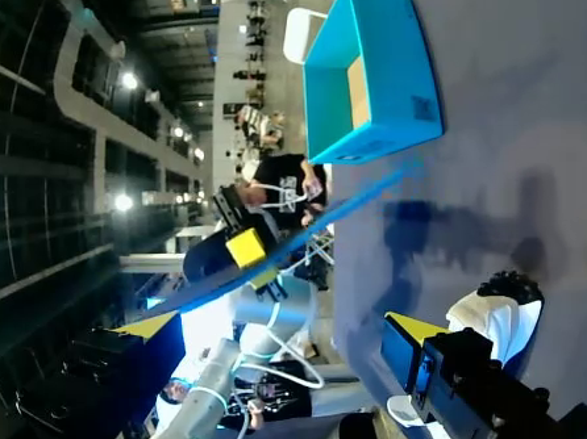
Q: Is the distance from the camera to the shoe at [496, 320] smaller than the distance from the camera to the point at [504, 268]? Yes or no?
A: yes
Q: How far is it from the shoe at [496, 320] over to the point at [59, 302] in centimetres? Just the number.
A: 690.8
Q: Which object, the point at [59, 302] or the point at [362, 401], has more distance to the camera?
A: point at [59, 302]
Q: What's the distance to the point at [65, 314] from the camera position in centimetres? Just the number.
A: 434.9
